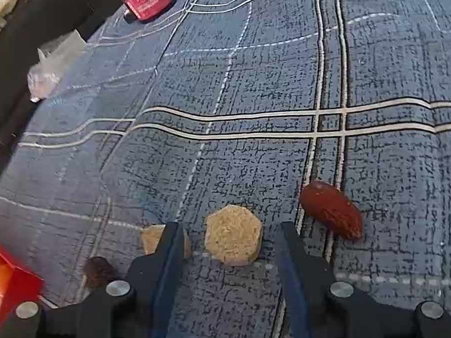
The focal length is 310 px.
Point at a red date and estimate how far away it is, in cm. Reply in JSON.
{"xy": [332, 209], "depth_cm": 12.1}
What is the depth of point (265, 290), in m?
0.12
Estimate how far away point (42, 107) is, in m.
0.36
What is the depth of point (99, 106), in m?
0.28
